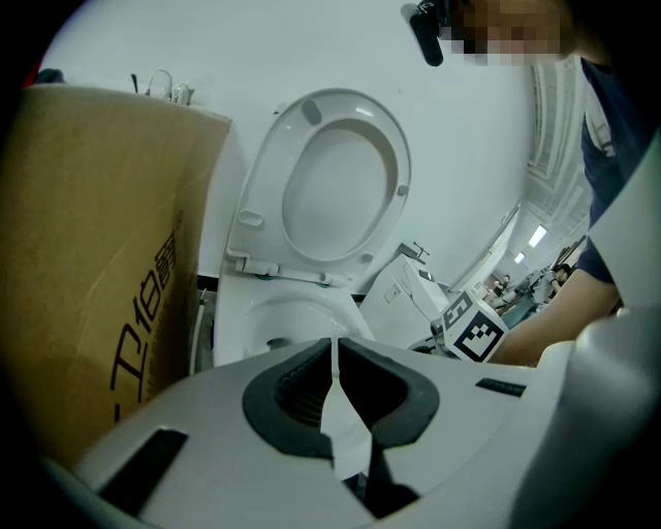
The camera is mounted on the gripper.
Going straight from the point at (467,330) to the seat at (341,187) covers 313 mm.
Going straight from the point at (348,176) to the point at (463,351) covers 342 mm.
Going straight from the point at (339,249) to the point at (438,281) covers 1941 mm.
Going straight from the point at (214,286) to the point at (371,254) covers 660 mm.
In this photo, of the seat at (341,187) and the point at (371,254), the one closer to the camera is the seat at (341,187).
